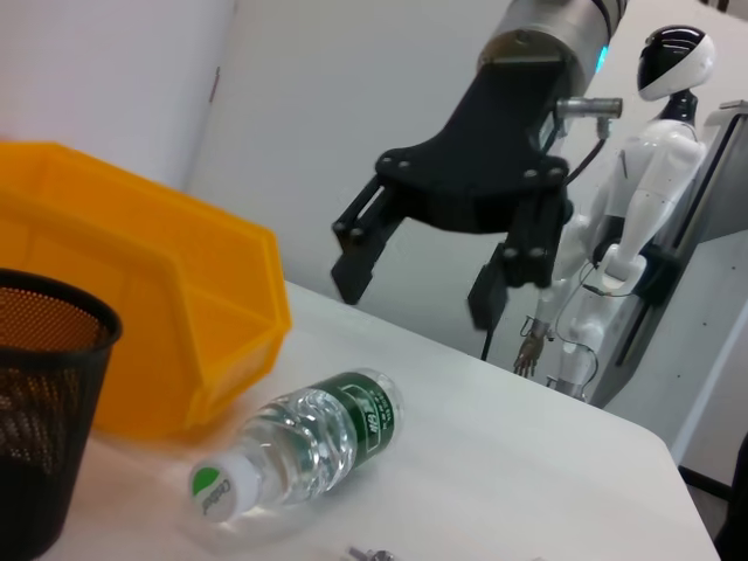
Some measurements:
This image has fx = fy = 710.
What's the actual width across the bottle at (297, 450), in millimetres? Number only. 59
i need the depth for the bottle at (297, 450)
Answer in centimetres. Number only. 37.8
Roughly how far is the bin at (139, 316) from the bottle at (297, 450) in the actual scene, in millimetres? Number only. 111
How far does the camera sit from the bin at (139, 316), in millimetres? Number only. 385
